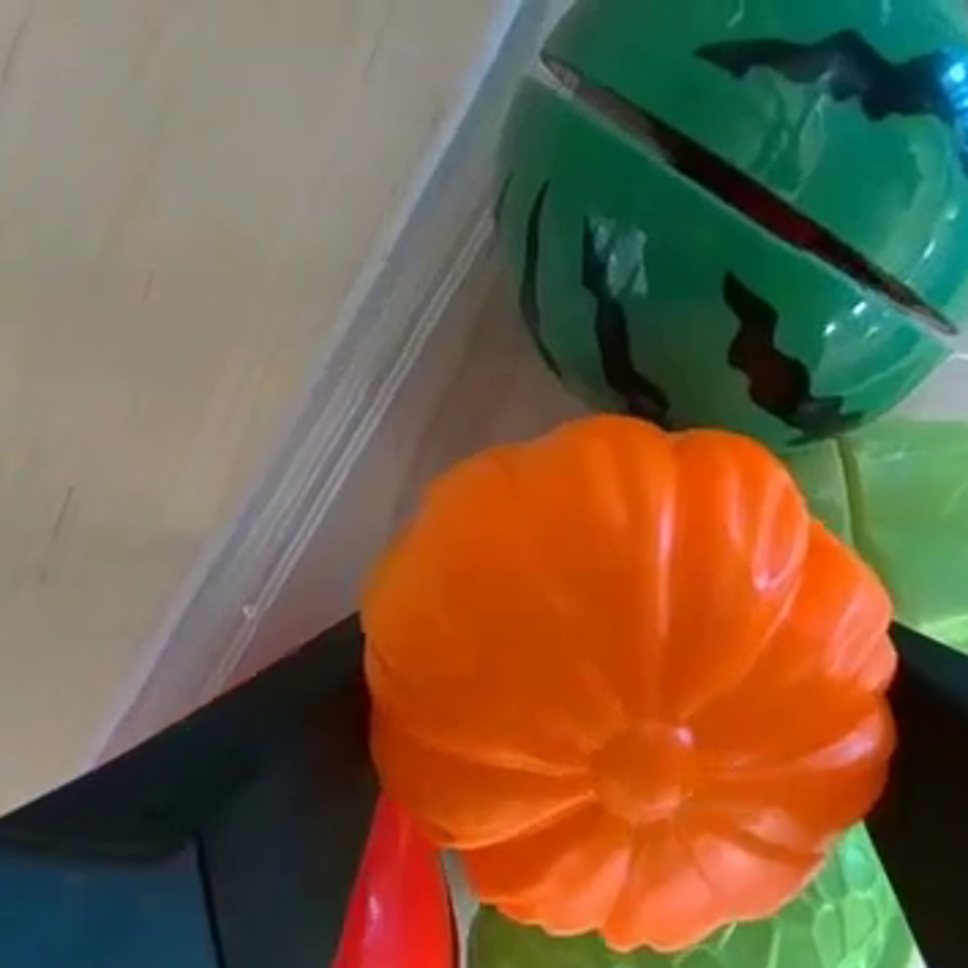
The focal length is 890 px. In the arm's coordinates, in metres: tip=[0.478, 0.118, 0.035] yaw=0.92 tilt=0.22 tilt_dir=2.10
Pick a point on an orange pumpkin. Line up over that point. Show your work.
Orange pumpkin: at (628, 685)
Going straight down, the gripper lands at: (618, 647)
Gap right in the picture: about -0.005 m
Gap up in the picture: about 0.008 m (measured in the arm's xy plane; from this camera angle, the point appears below the landing spot)
Picture right, in the arm's axes = (cos(yaw), sin(yaw)) = (cos(0.92), sin(0.92)) = (0.606, 0.796)
Picture up, in the arm's axes = (-sin(yaw), cos(yaw)) = (-0.796, 0.606)
Move = gap right * picture right + gap up * picture up = -0.005 * (0.606, 0.796) + 0.008 * (-0.796, 0.606) = (-0.009, 0.001) m
Target = tip + move = (0.478, 0.118) + (-0.009, 0.001) = (0.469, 0.119) m
Distance to move = sqrt((-0.009)^2 + 0.001^2) = 0.009 m
Already lined up (within 0.02 m)? 0.009 < 0.02, so yes
